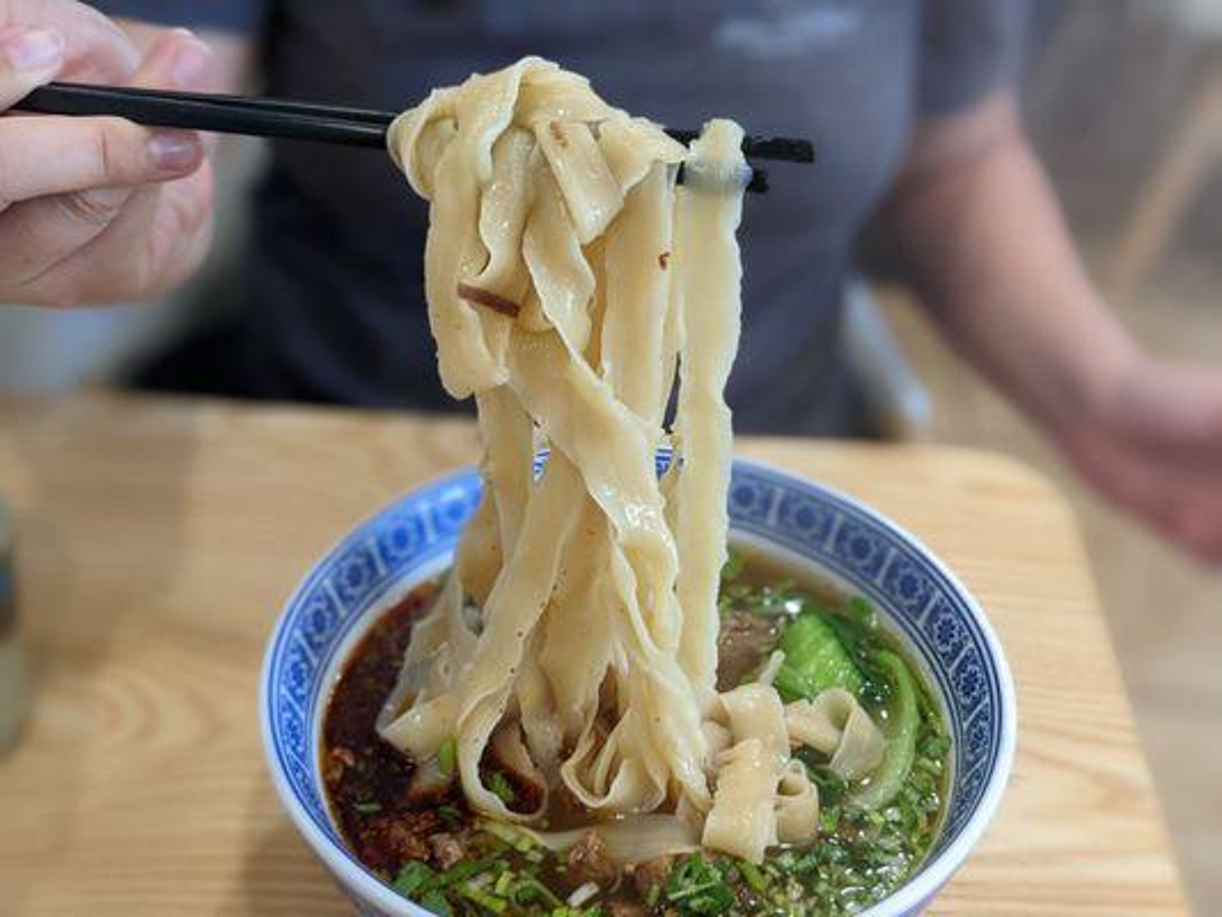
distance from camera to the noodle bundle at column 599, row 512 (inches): 22.1
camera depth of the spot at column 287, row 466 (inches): 30.2
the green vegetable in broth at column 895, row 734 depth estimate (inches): 22.9
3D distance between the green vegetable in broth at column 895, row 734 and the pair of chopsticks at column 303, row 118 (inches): 9.3
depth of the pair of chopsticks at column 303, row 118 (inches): 21.1
